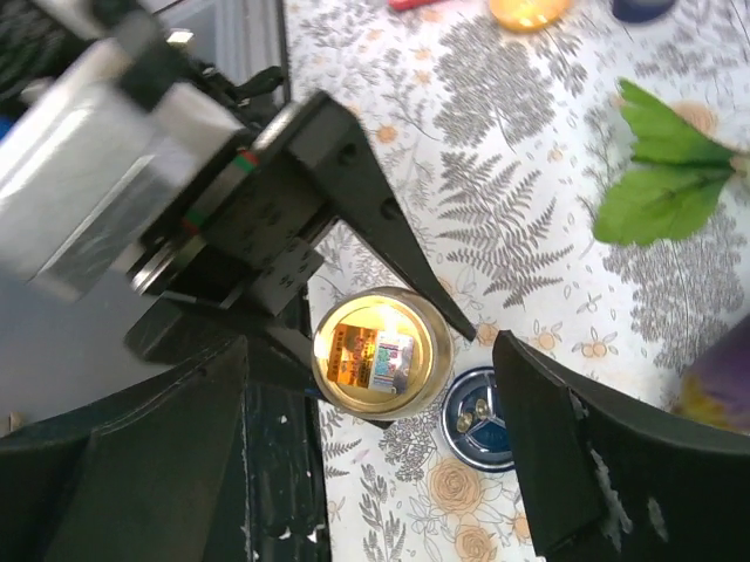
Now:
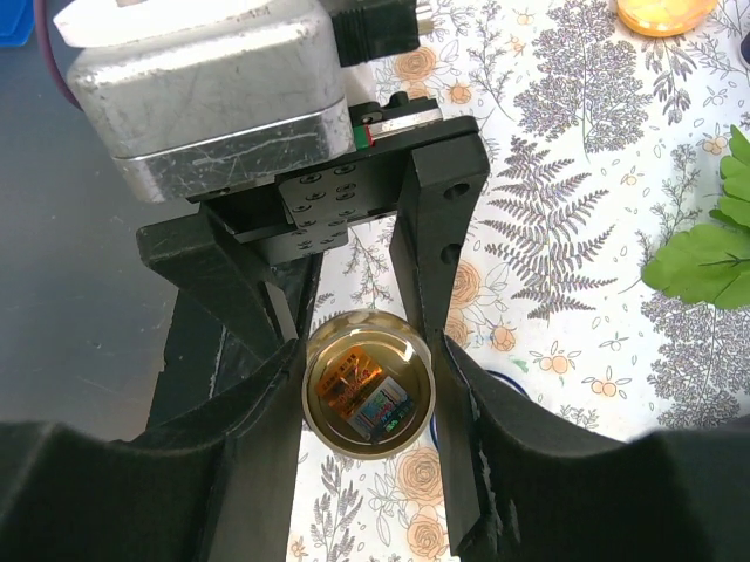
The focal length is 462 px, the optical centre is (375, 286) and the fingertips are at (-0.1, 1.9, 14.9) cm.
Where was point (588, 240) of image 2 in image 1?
[536, 220]
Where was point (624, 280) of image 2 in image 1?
[579, 245]
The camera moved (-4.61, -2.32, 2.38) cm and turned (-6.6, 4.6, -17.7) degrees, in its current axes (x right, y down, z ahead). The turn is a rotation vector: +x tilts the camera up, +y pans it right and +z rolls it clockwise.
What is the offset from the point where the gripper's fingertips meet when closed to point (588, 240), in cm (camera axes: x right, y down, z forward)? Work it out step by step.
Same point in image 1: (536, 220)
Lens distortion: small
With the camera's turn undone = (536, 220) rotated by (6.6, -4.6, 17.7) degrees = (519, 214)
Shift in x = 519 - 588 = -69 px
Pixels from centre = 519 - 375 = 144 px
Depth = (focal length × move right - pixels from centre × move ahead) / shift = (462 × (-4.61) - 144 × 2.38) / (-69) = (-2129.82 - 342.72) / (-69) = -2472.54 / (-69) = 35.8 cm
Right of the camera ≈ 16.7 cm
Down from the camera ≈ -3.6 cm
From the fingertips = (right, down, depth) - fingertips = (16.7, -3.6, 35.8) - (-0.1, 1.9, 14.9) = (16.8, -5.5, 20.9) cm
Is that point where the fingertips would close? no
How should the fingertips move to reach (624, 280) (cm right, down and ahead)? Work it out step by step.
Same point in image 1: (579, 245)
Lens distortion: small
With the camera's turn undone = (579, 245) rotated by (6.6, -4.6, 17.7) degrees = (549, 251)
Shift in x = 549 - 624 = -75 px
Pixels from centre = 549 - 375 = 174 px
Depth = (focal length × move right - pixels from centre × move ahead) / shift = (462 × (-4.61) - 174 × 2.38) / (-75) = (-2129.82 - 414.12) / (-75) = -2543.94 / (-75) = 33.9 cm
Right of the camera = (x - centre x) × depth / focal length = (624 - 375) × 33.9 / 462 = 18.3 cm
Down from the camera = (y - centre y) × depth / focal length = (280 - 286) × 33.9 / 462 = -0.4 cm
From the fingertips = (right, down, depth) - fingertips = (18.3, -0.4, 33.9) - (-0.1, 1.9, 14.9) = (18.4, -2.3, 19.0) cm
Is that point where the fingertips would close? no
